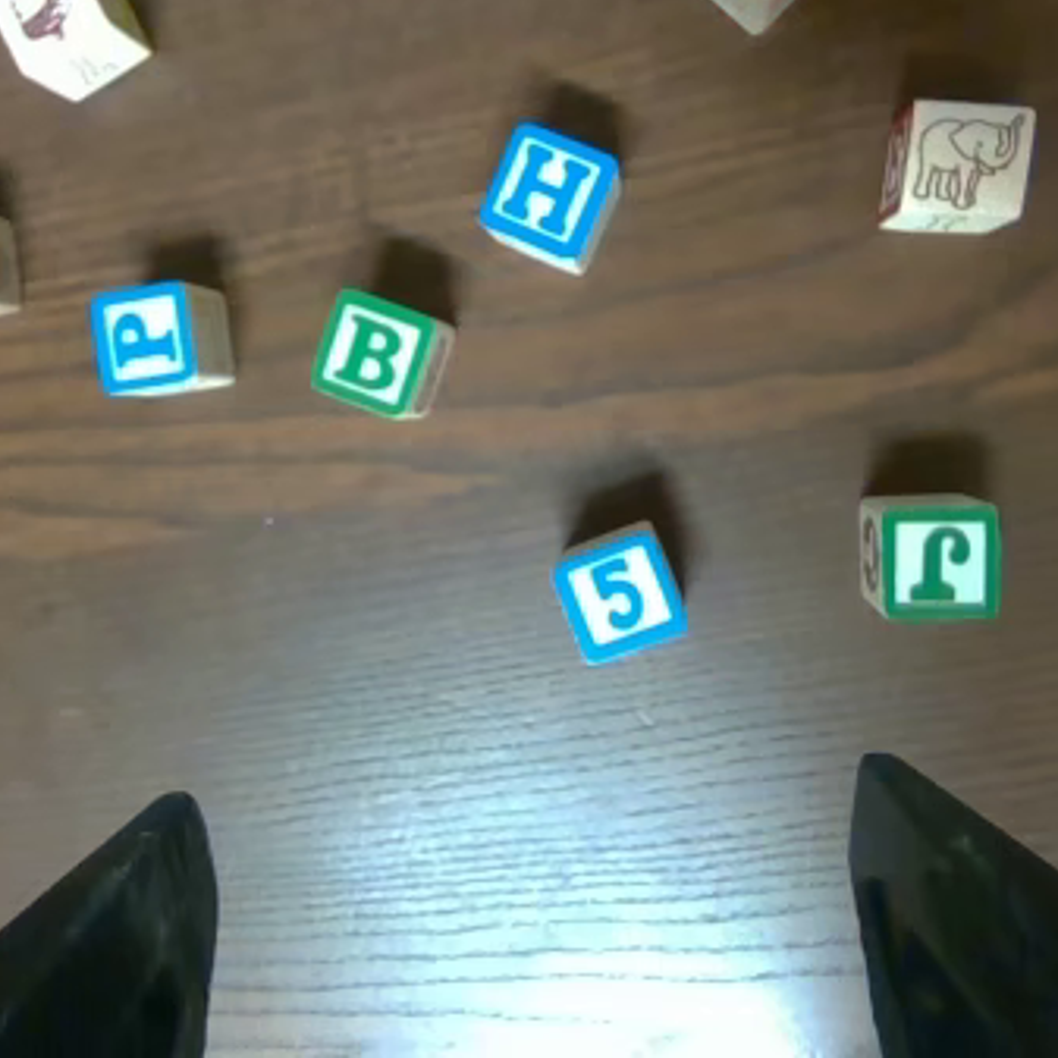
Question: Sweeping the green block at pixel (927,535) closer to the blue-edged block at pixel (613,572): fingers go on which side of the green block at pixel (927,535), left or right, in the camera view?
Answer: right

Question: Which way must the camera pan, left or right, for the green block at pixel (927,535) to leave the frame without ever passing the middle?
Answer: left

